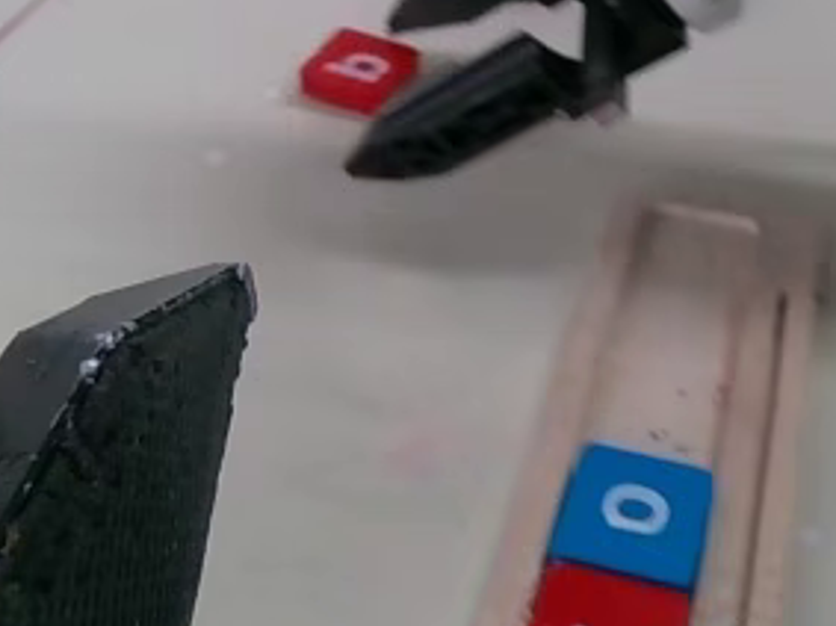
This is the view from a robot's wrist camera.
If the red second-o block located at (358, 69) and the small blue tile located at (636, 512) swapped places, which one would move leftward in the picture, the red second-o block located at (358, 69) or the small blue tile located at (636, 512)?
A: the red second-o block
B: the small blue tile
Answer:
B: the small blue tile
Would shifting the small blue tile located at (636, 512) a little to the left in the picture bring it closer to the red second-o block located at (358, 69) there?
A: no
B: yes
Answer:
B: yes
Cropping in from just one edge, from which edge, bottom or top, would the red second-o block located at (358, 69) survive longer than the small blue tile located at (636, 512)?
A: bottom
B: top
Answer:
A: bottom
